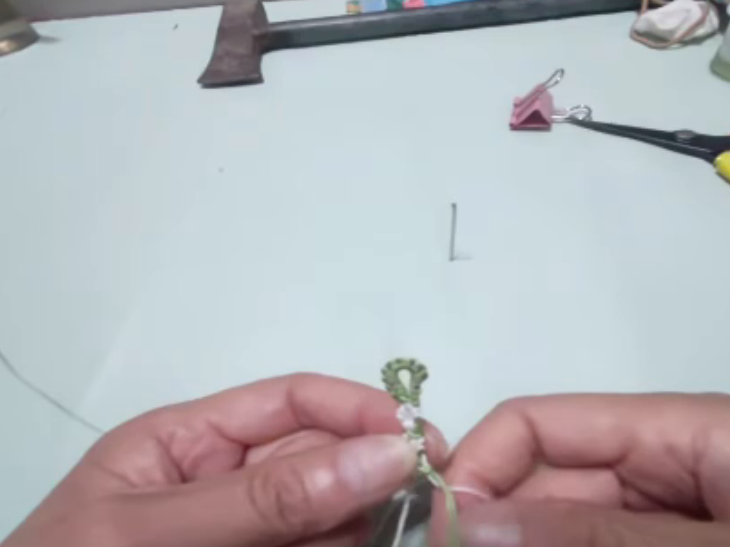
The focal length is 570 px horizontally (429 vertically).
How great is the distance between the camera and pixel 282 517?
0.117 m

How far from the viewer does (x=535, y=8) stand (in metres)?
0.368

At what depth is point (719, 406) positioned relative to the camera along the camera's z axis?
0.118 meters

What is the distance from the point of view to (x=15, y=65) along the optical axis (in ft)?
1.414

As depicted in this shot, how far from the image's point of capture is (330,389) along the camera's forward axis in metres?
0.144

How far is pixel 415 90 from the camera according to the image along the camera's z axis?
33.3 centimetres

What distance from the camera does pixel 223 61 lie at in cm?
37.0

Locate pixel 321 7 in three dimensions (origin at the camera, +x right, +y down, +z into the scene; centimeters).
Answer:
(-3.2, -27.9, 43.6)

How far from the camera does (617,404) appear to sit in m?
0.126

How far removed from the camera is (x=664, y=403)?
123 mm

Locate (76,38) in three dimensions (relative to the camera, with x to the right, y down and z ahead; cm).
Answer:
(-22.8, -25.0, 45.7)
